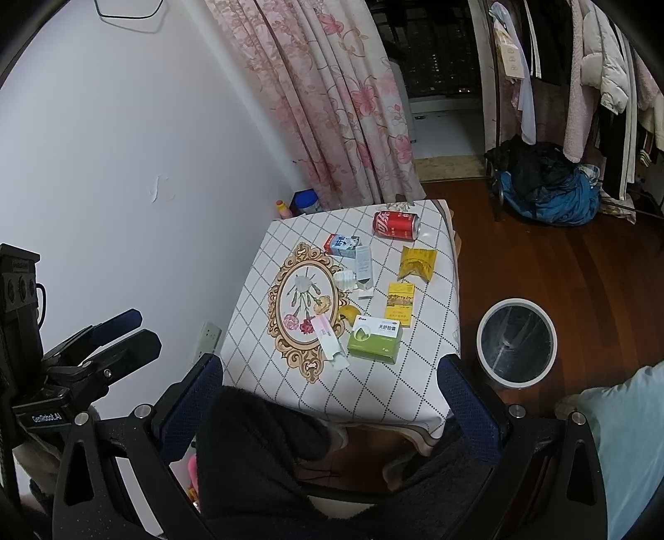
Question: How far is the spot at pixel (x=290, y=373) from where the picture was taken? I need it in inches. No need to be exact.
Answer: The camera is 20 inches from the spot at pixel (x=290, y=373).

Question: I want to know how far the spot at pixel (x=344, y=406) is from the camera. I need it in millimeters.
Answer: About 441 millimeters.

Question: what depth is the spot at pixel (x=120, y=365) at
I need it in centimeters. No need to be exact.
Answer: Its depth is about 10 centimeters.

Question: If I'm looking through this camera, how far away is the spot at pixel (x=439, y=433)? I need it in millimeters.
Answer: The camera is 380 millimeters from the spot at pixel (x=439, y=433).

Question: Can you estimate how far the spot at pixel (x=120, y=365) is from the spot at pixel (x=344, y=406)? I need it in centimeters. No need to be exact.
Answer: Around 42 centimeters, point to point.

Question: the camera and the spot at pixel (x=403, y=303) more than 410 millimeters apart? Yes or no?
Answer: yes

